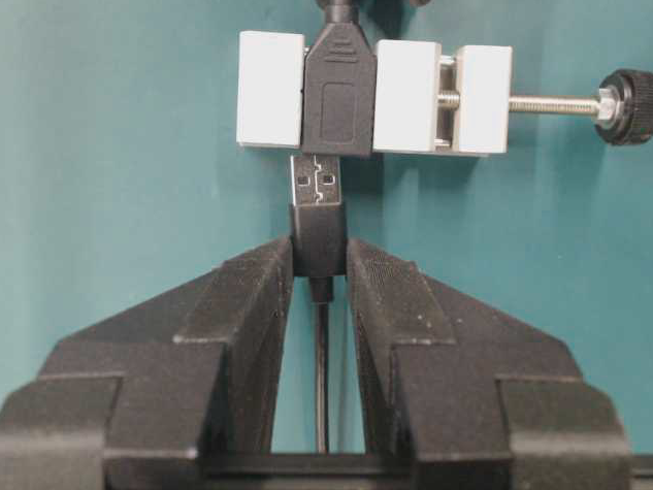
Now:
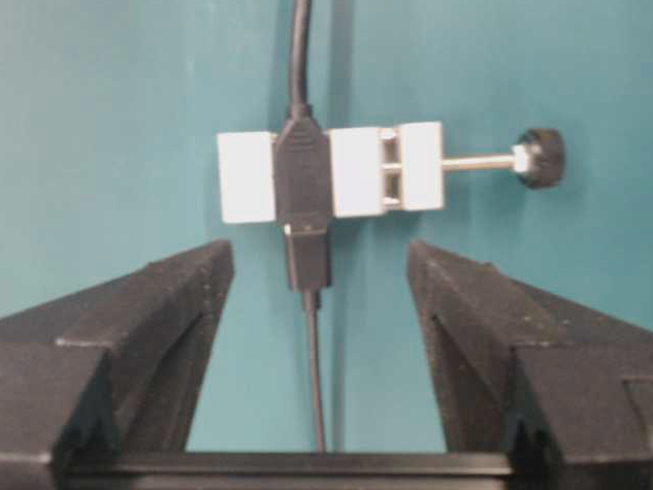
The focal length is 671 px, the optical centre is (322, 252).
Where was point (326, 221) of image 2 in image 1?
moved
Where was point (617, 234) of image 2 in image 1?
out of view
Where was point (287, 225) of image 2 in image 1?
moved
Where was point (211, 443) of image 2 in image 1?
out of view
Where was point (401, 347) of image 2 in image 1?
hidden
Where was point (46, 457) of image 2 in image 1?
on the gripper
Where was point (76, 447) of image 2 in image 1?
on the gripper
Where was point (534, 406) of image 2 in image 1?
on the gripper
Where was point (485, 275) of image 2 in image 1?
on the gripper
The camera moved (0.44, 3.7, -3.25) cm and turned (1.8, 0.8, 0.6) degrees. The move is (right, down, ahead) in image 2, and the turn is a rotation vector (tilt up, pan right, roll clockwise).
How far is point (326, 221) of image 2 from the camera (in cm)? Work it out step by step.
In image 1: it moved, so can't triangulate
Depth by eye ≈ 18.1 cm
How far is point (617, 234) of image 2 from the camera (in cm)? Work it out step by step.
In image 1: out of view, so can't triangulate
Depth by eye ≈ 21.8 cm
